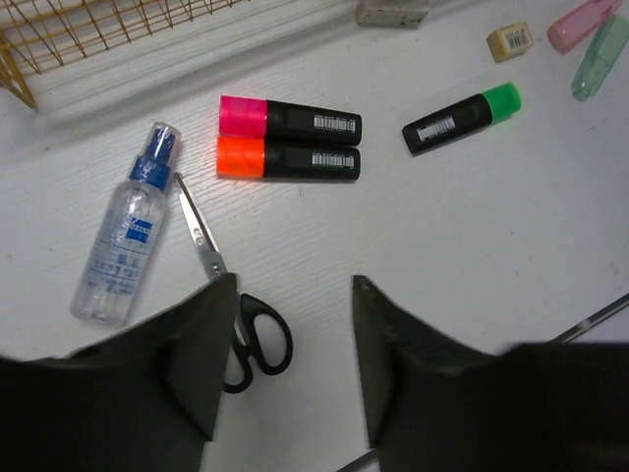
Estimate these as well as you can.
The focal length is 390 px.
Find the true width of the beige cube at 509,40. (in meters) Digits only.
0.026
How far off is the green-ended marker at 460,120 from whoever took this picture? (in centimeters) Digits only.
30.6
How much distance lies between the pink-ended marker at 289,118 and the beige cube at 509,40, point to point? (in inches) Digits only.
8.1
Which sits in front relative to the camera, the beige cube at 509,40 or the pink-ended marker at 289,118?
pink-ended marker
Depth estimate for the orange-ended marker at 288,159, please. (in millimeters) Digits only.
272
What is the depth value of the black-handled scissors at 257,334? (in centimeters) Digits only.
27.9
